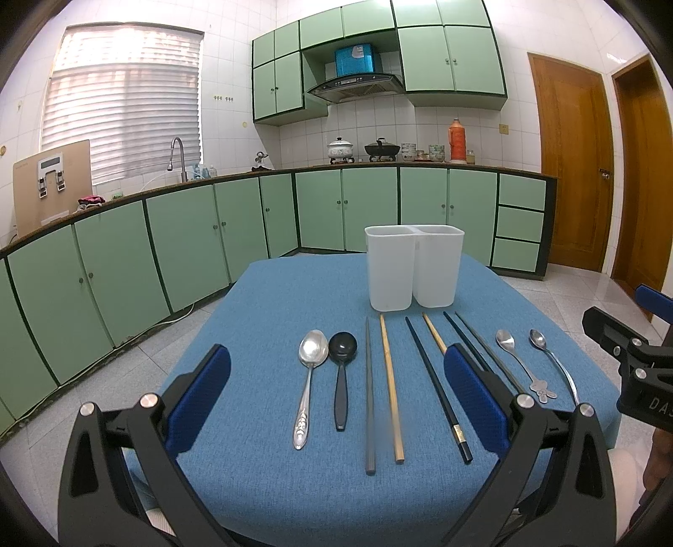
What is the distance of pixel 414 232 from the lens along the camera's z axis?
0.371m

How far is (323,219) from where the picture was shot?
2.246 meters

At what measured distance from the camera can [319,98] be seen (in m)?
2.148

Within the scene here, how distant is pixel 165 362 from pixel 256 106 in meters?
2.491

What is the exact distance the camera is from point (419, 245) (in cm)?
36.7

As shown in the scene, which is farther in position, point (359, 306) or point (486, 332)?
point (359, 306)

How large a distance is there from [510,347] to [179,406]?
0.365 meters

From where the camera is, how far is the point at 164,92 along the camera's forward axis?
4.304 feet

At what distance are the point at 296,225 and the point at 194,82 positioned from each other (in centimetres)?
173.3

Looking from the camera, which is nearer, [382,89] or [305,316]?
[305,316]

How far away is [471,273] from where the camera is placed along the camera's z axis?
523 millimetres

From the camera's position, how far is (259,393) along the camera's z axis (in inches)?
10.16

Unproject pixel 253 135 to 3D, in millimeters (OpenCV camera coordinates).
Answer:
(-894, -1487, 2333)

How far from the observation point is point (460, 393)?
9.0 centimetres

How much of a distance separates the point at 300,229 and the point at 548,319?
2247 millimetres

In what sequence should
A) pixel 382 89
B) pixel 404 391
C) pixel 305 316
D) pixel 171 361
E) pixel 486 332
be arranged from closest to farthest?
pixel 404 391 → pixel 486 332 → pixel 305 316 → pixel 171 361 → pixel 382 89

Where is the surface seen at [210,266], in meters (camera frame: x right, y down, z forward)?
(-0.837, -0.070, 1.539)

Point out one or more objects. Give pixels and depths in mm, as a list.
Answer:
- table (260,294): 486 mm
- black chopstick (437,386): 246 mm
- orange thermos (456,141): 1552 mm
- faucet (184,170): 1603 mm
- black wok (382,148): 1942 mm
- white pot (340,148): 2121 mm
